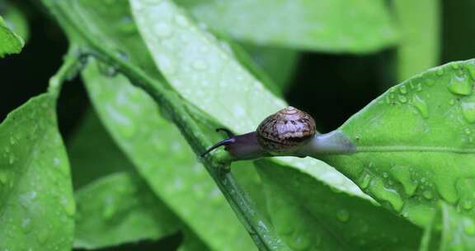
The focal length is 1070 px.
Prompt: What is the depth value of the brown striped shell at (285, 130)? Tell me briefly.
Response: It's about 19.1 cm away.

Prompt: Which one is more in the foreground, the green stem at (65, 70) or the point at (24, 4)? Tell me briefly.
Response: It's the green stem at (65, 70).

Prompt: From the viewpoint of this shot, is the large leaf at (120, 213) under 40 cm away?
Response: yes

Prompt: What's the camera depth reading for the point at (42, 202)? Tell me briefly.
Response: I'd estimate 21.4 cm.

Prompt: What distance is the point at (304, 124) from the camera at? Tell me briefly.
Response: 19.1 cm from the camera.

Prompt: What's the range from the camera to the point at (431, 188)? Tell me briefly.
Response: Approximately 19.5 cm.

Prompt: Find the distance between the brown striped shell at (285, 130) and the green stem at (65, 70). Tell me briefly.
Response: Roughly 7.1 cm.

